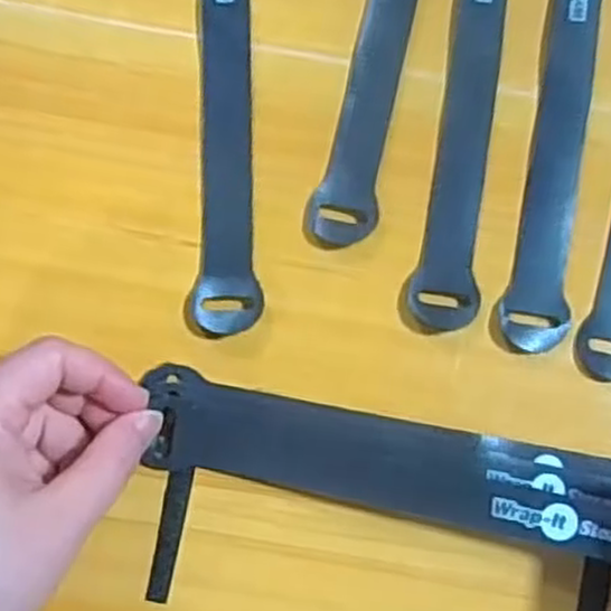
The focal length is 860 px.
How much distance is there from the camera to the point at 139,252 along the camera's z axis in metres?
0.34

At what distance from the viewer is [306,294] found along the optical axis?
33.8 cm

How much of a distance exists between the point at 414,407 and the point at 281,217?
0.300 feet

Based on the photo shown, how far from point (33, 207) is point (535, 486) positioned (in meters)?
0.23

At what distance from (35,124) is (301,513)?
19.0 centimetres

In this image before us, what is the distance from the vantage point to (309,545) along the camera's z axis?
1.059 feet

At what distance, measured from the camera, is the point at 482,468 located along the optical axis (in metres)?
0.32

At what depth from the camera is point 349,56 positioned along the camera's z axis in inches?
14.16

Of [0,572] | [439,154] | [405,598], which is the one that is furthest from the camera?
[439,154]

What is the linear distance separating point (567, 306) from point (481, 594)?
11.6 cm

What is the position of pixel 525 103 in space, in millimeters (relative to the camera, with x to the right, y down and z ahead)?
(89, -81, 356)

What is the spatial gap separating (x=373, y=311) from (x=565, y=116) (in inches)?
4.41

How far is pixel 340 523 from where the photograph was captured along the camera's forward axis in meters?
0.32

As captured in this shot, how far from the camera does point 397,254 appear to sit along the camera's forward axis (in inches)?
13.43

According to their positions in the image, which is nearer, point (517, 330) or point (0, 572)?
point (0, 572)

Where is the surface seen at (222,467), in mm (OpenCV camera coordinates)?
(-32, 63, 325)

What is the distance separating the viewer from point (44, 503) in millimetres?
274

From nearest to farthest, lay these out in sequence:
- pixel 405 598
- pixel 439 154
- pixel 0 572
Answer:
pixel 0 572 < pixel 405 598 < pixel 439 154

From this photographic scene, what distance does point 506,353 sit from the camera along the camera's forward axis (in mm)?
334

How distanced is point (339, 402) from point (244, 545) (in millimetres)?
66

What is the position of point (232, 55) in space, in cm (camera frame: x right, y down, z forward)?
(-3.0, -10.1, 35.8)

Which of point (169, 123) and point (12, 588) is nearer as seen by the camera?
point (12, 588)

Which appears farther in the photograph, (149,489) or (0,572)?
(149,489)
